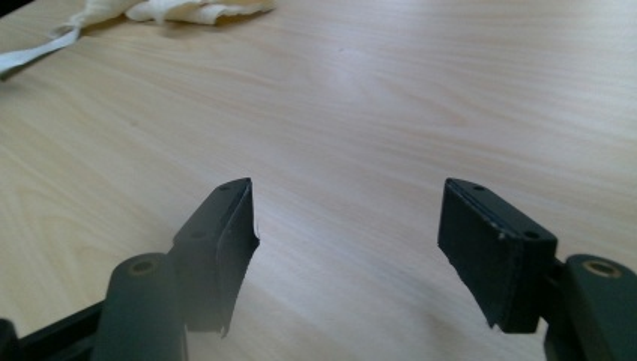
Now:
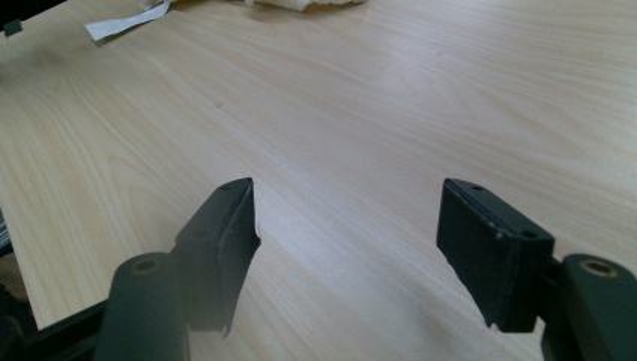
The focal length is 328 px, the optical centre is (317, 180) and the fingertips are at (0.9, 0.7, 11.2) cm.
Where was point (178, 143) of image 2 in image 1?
[93, 166]
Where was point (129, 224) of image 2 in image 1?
[44, 254]
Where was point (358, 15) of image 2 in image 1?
[268, 23]
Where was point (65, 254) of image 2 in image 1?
out of view
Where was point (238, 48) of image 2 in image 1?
[152, 66]
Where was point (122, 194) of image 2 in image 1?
[34, 225]
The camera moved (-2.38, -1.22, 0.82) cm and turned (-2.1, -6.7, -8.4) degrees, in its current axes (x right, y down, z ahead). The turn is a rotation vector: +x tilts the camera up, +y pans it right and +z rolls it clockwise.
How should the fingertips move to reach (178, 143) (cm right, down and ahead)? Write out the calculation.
Same point in image 1: (93, 166)
Lens distortion: small
With the camera's turn undone = (93, 166) rotated by (2.1, 6.7, 8.4) degrees = (149, 127)
Disparity in x = 149 - 178 = -29 px
Pixels from centre = 149 - 317 = -168 px
Depth = (focal length × move right - pixels from centre × move ahead) / disparity = (328 × (-2.38) - (-168) × 0.82) / (-29) = (-780.64 - (-137.76)) / (-29) = -642.88 / (-29) = 22.2 cm
Right of the camera = (x - centre x) × depth / focal length = (178 - 317) × 22.2 / 328 = -9.4 cm
Down from the camera = (y - centre y) × depth / focal length = (143 - 180) × 22.2 / 328 = -2.5 cm
From the fingertips = (right, down, depth) - fingertips = (-9.4, -2.5, 22.2) - (0.9, 0.7, 11.2) = (-10.3, -3.2, 11.0) cm
Between the fingers? no
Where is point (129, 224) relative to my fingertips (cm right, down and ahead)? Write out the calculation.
Same point in image 1: (44, 254)
Lens distortion: small
With the camera's turn undone = (44, 254) rotated by (2.1, 6.7, 8.4) degrees = (98, 202)
Disparity in x = 98 - 129 = -31 px
Pixels from centre = 98 - 317 = -219 px
Depth = (focal length × move right - pixels from centre × move ahead) / disparity = (328 × (-2.38) - (-219) × 0.82) / (-31) = (-780.64 - (-179.58)) / (-31) = -601.06 / (-31) = 19.4 cm
Right of the camera = (x - centre x) × depth / focal length = (129 - 317) × 19.4 / 328 = -11.1 cm
Down from the camera = (y - centre y) × depth / focal length = (224 - 180) × 19.4 / 328 = 2.6 cm
From the fingertips = (right, down, depth) - fingertips = (-11.1, 2.6, 19.4) - (0.9, 0.7, 11.2) = (-12.0, 1.9, 8.2) cm
Between the fingers? no
